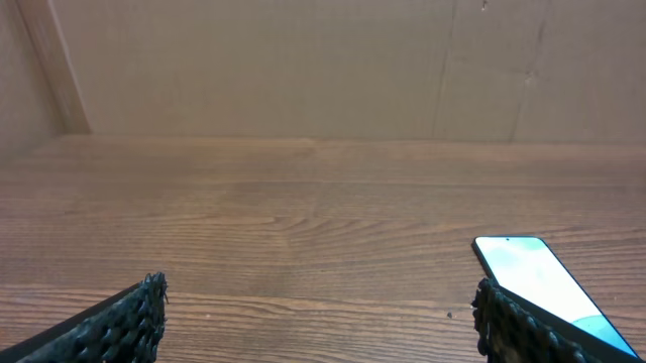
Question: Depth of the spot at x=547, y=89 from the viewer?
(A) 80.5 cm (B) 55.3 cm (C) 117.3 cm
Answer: (B)

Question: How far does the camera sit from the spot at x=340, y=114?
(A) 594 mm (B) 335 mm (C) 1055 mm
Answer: (A)

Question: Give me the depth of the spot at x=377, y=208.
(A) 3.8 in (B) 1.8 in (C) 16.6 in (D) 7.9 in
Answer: (C)

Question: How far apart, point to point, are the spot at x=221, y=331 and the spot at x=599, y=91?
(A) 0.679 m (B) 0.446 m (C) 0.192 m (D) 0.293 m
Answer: (A)

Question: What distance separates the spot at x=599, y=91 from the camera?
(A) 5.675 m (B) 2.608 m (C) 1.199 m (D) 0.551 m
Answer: (D)

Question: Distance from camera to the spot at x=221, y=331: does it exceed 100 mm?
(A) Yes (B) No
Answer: (A)

